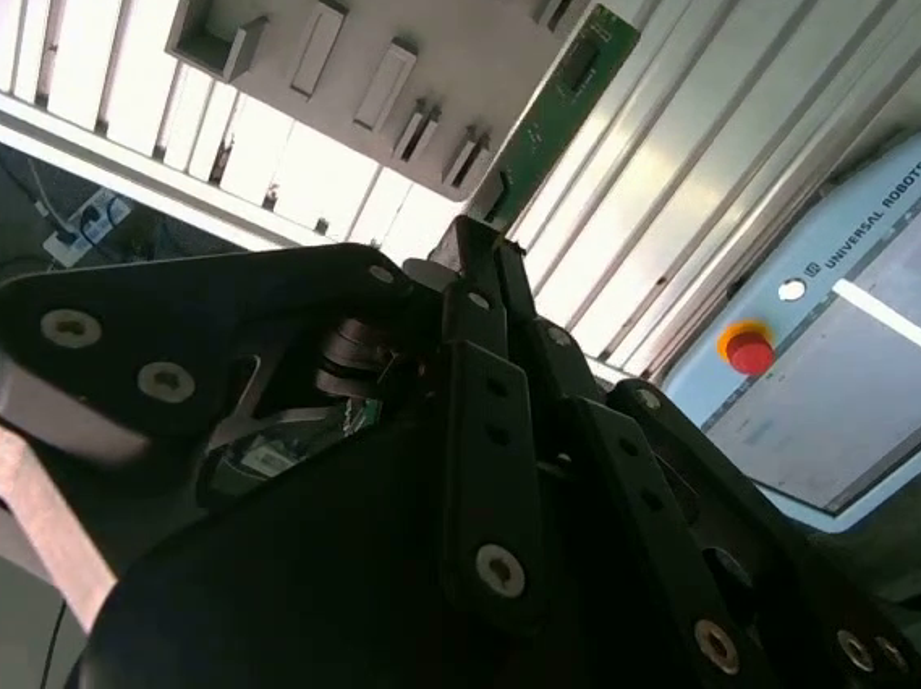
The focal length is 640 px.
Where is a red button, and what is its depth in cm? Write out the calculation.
Position in the image: (750, 353)
Opposite edges: (733, 337), (767, 371)
Span in the image = sqrt((767 - 733)**2 + (371 - 337)**2) = 48 px
True span ~ 3.1 cm
Depth = focal length * true span / span in the image = 640 * 3.1 / 48 = 41.3 cm
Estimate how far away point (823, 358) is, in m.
0.458
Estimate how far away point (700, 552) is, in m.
0.080
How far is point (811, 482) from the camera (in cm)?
52.3
